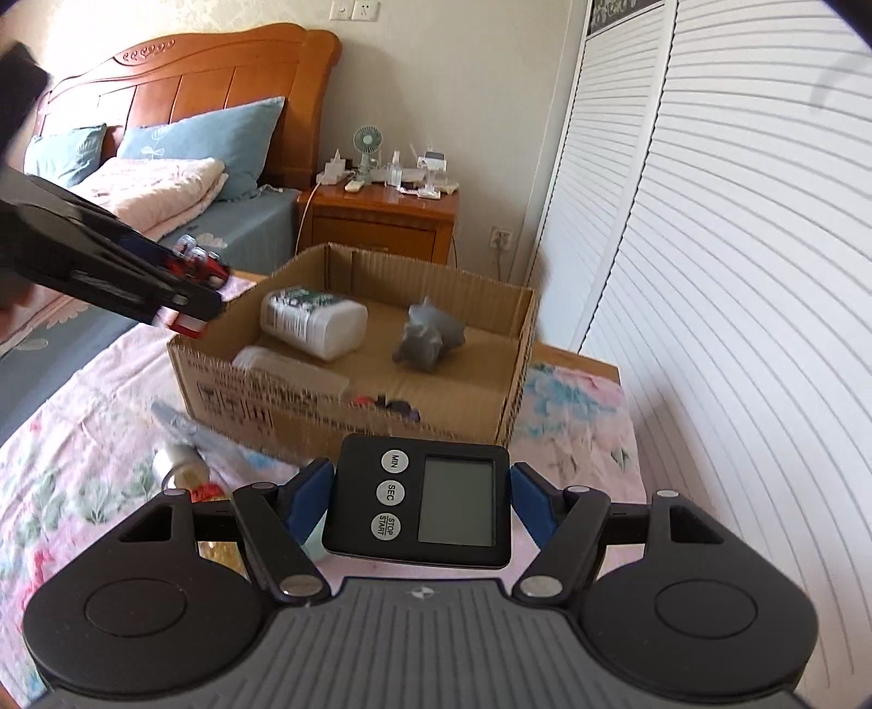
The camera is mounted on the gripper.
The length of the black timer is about 5.6 cm.
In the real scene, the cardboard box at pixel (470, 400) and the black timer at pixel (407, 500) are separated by 22.9 cm, point to point.
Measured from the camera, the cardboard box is 34.3 cm away.
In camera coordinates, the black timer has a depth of 11.9 cm.
